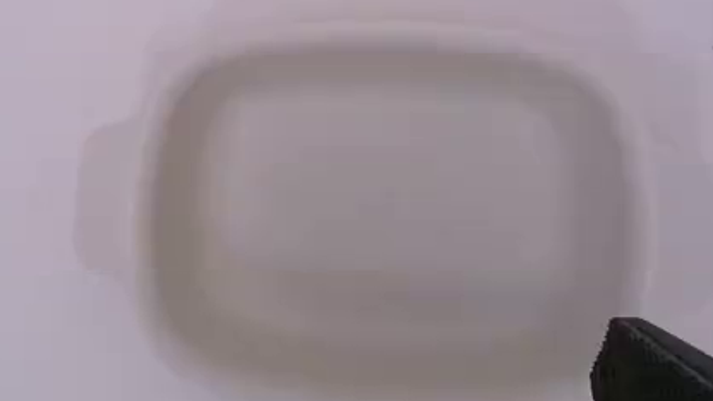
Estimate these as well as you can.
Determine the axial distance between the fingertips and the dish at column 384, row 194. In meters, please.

0.178 m.

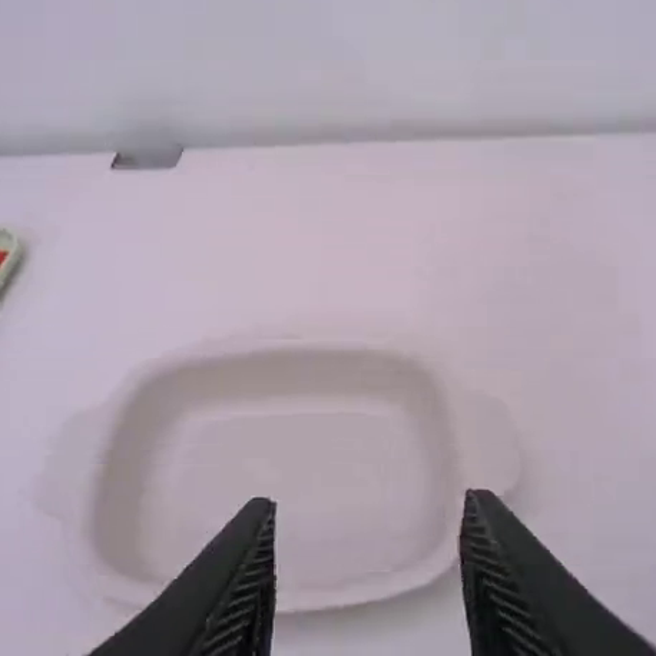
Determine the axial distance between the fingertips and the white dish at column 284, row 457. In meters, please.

0.186 m.

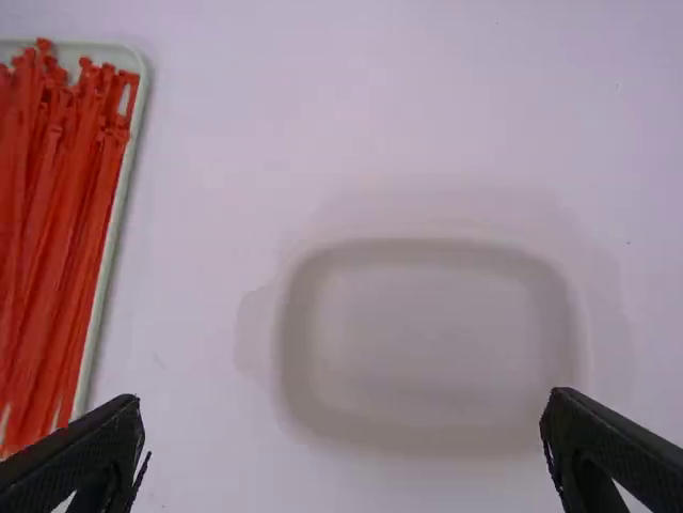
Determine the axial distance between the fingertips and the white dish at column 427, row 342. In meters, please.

0.169 m.

